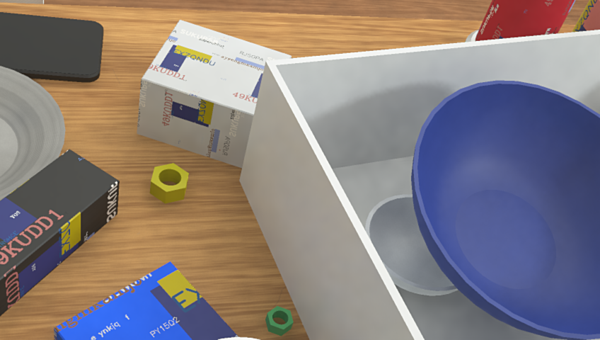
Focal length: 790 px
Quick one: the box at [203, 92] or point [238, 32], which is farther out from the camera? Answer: Looks like point [238, 32].
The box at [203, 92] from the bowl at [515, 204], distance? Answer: Approximately 250 mm.
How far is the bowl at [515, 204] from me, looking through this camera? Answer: About 598 mm.
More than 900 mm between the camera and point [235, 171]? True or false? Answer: False
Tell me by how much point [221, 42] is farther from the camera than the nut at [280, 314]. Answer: Point [221, 42] sits 101 mm further back.
